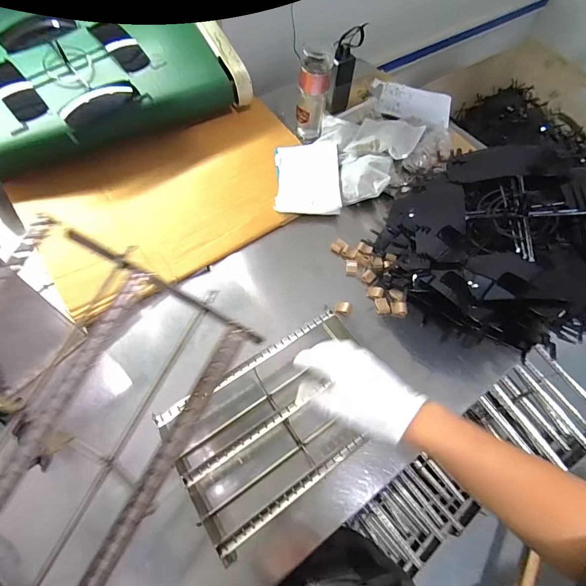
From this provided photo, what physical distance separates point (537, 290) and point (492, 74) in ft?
5.237

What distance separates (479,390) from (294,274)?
38.5 centimetres

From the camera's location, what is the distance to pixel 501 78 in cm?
171.3

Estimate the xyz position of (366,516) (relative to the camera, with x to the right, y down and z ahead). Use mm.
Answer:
(205, 625, 1031)

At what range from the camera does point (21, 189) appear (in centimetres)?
70.3

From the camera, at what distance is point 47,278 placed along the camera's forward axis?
0.649 meters

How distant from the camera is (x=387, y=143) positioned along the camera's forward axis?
75.3 cm

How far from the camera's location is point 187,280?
2.225 ft

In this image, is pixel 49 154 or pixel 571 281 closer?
pixel 571 281

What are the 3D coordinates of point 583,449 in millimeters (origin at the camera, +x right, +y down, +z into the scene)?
(654, 353, 831)

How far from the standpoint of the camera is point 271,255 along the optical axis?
2.328 ft

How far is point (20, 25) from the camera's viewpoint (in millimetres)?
758

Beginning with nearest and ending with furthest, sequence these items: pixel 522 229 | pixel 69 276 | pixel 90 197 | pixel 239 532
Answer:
pixel 239 532 < pixel 522 229 < pixel 69 276 < pixel 90 197

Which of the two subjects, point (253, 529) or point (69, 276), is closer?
point (253, 529)

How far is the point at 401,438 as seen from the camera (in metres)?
0.410

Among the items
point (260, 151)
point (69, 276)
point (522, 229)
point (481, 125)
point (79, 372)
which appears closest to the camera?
point (79, 372)

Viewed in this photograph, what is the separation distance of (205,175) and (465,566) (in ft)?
4.451

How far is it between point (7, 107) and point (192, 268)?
46.6 centimetres

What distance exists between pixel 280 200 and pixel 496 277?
16.87 inches

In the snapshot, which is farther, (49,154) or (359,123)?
(359,123)

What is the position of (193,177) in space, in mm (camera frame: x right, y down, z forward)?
(-215, -249, 795)

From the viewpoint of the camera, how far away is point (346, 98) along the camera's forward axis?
0.911 metres

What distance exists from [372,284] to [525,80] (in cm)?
170.9
